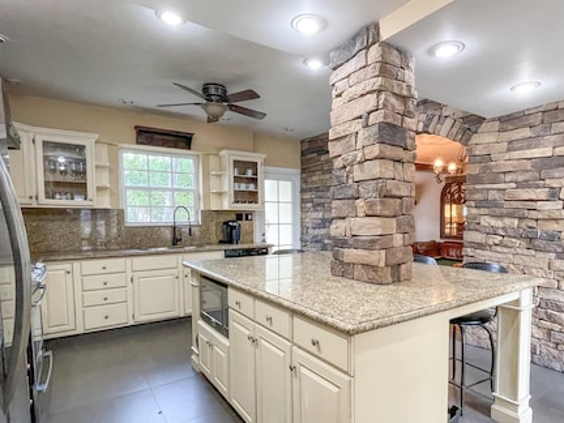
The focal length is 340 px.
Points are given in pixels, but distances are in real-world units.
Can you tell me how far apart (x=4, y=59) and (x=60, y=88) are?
60 centimetres

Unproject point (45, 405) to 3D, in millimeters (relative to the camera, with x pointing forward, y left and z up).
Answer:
(2404, 1584, -1323)

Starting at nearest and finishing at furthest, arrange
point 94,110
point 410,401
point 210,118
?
1. point 410,401
2. point 210,118
3. point 94,110

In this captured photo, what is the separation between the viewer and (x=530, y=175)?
2.79 metres

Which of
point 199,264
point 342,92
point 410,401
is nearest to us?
point 410,401

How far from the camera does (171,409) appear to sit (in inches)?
89.6

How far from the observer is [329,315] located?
1.25 m

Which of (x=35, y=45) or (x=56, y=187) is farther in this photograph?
(x=56, y=187)

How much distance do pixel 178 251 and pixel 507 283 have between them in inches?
138

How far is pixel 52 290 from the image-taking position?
361 cm

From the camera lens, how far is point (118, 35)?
2.65m

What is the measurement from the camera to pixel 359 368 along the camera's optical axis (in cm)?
118

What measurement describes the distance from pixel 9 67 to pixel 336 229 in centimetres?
315

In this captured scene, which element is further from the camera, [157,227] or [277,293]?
[157,227]

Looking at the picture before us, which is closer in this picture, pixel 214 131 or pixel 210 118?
pixel 210 118

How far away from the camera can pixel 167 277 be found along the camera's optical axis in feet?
13.6

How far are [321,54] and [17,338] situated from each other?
6.79 ft

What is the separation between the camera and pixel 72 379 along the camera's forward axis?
9.15 ft

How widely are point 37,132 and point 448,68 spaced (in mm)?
3874

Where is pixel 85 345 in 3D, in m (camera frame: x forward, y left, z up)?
(3.55, 1.93, -1.35)

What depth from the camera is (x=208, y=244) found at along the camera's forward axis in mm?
4879

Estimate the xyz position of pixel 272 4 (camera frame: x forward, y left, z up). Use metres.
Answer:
(1.77, 0.03, 0.99)

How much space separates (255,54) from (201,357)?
7.84 feet
